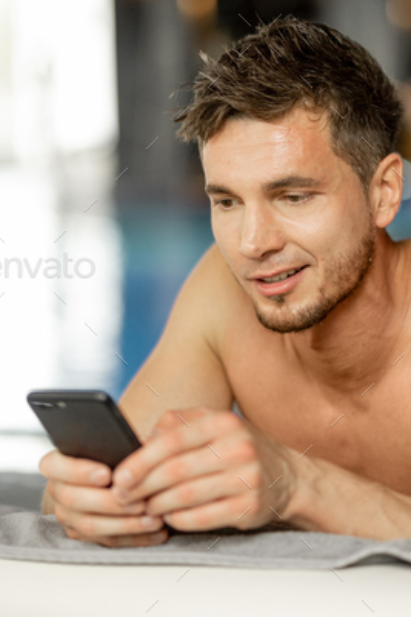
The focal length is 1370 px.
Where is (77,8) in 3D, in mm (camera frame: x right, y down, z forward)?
(-1595, -3747, 17087)

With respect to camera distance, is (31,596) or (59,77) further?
(59,77)

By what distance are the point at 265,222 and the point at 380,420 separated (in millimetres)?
401

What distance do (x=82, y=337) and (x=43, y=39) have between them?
11.1m

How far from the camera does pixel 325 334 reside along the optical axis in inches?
72.6

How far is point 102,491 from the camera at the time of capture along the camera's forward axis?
4.64 ft

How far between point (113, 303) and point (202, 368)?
5640mm

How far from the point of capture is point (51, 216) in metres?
12.4

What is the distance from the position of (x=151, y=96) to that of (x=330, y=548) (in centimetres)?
1600

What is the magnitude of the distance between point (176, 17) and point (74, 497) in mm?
15876

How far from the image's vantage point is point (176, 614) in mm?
1287

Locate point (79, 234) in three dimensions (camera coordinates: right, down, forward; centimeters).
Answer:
(-102, -60, 1117)

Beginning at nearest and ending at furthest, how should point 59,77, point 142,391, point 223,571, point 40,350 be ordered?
point 223,571, point 142,391, point 40,350, point 59,77

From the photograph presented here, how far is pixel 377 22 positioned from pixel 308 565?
20.0 meters

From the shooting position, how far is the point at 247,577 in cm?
129

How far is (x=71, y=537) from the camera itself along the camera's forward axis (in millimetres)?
1497

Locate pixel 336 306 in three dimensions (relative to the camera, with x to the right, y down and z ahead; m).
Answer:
(0.17, 0.00, 1.75)

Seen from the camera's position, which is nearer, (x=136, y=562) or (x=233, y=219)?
(x=136, y=562)

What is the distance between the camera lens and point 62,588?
4.42 ft

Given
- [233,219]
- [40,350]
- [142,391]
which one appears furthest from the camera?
[40,350]

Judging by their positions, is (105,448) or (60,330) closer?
(105,448)

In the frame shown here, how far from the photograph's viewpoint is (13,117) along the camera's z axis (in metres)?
17.0

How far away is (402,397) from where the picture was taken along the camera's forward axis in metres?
1.83
